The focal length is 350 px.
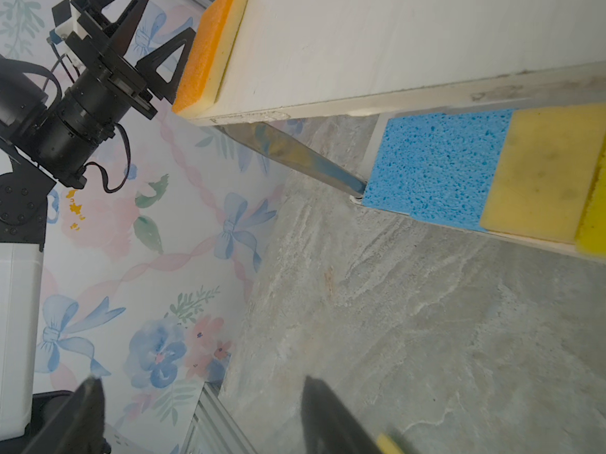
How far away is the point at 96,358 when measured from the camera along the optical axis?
622mm

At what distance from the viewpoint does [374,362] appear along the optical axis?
539 millimetres

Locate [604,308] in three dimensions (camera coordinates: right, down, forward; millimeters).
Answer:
(256, 65, 409)

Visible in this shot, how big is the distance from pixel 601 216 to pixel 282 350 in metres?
0.47

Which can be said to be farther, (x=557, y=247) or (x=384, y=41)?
(x=557, y=247)

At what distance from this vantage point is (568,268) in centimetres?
43.4

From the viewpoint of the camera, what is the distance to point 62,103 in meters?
0.29

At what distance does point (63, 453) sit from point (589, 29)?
16.8cm

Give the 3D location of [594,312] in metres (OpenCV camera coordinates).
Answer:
(0.251, 0.070, 0.413)

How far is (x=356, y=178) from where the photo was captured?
1.731 feet

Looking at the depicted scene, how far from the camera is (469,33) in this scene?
14.9cm

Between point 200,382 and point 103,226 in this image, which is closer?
point 103,226

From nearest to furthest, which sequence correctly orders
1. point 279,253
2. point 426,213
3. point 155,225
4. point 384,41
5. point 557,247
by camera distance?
point 384,41 → point 557,247 → point 426,213 → point 155,225 → point 279,253

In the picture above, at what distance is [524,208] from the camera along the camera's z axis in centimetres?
38.6

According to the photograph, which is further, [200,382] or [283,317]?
[200,382]

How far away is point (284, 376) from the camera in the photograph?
25.21 inches

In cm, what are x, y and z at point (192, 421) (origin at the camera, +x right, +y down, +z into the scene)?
(-25.7, 42.1, 79.4)

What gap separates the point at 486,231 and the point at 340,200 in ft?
0.93

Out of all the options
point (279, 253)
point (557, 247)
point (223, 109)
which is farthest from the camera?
point (279, 253)

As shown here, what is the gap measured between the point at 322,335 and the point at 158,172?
0.41m

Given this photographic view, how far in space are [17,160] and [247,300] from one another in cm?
62.9

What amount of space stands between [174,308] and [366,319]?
0.39 m

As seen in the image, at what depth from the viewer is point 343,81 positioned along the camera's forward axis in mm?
193
